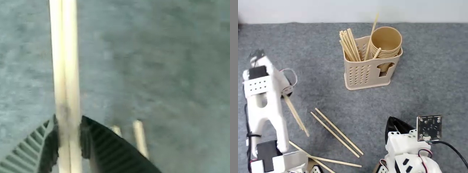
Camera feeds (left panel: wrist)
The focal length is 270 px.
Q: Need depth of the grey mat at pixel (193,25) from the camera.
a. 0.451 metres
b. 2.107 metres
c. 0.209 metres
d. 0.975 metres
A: c
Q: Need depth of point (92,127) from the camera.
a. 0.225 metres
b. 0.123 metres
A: b
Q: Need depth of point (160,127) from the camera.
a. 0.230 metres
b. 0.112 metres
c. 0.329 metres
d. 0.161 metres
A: a
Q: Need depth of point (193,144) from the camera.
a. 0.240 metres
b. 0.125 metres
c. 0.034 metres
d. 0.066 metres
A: a
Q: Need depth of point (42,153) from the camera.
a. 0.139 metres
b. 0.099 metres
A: b
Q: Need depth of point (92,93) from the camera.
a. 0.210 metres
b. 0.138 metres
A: a
